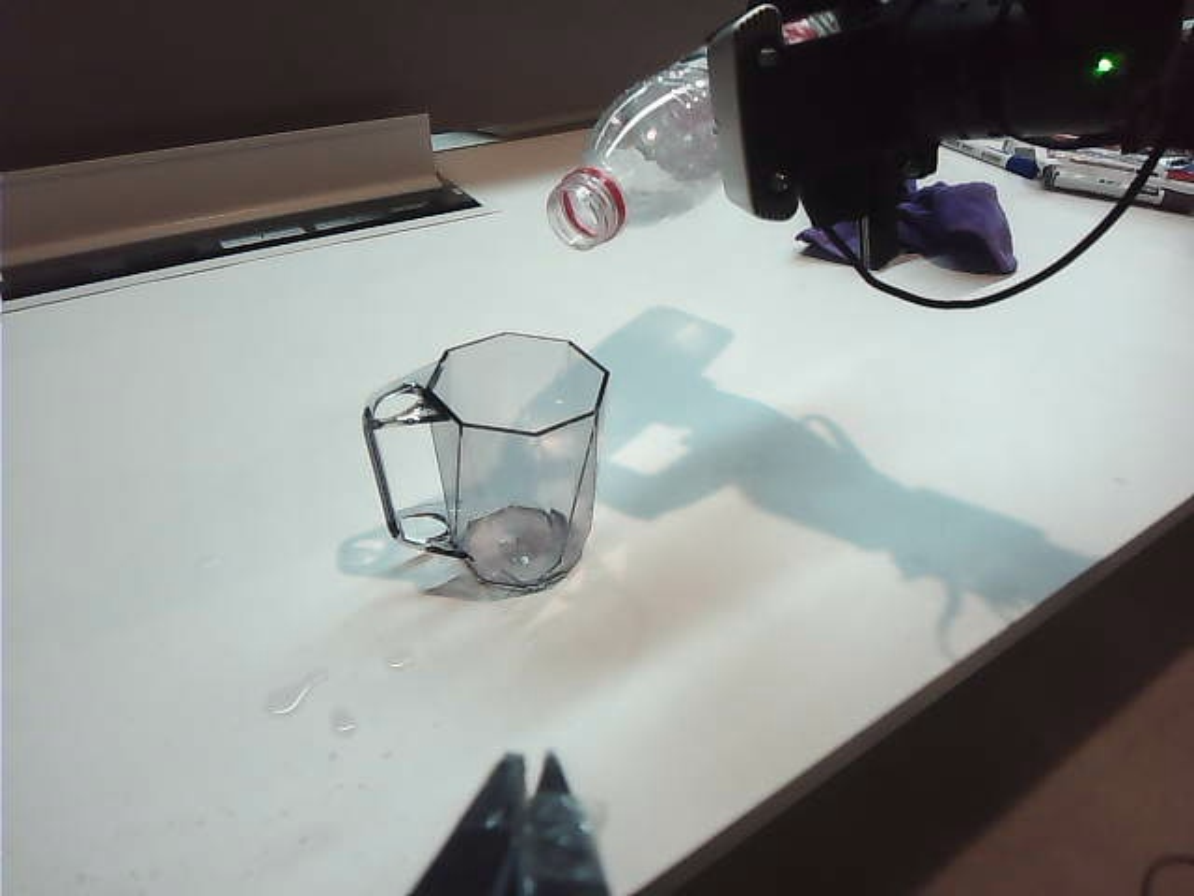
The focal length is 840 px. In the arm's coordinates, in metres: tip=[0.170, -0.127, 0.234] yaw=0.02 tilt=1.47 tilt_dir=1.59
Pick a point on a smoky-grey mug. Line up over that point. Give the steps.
Smoky-grey mug: pixel (504, 465)
Spot straight below the gripper: below the image
Gap right in the image: about -0.034 m
Gap up in the image: about 0.230 m
Image right, in the arm's axes = (cos(yaw), sin(yaw)) = (cos(0.02), sin(0.02)) = (1.000, 0.020)
Image up, in the arm's axes = (-sin(yaw), cos(yaw)) = (-0.020, 1.000)
Move = gap right * image right + gap up * image up = -0.034 * (1.000, 0.020) + 0.230 * (-0.020, 1.000) = (-0.039, 0.229) m
Goal = tip + move = (0.170, -0.127) + (-0.039, 0.229) = (0.131, 0.102) m
Length of the move = sqrt((-0.039)^2 + 0.229^2) = 0.232 m
Lined up already (within 0.02 m)? 0.232 >= 0.02, so no
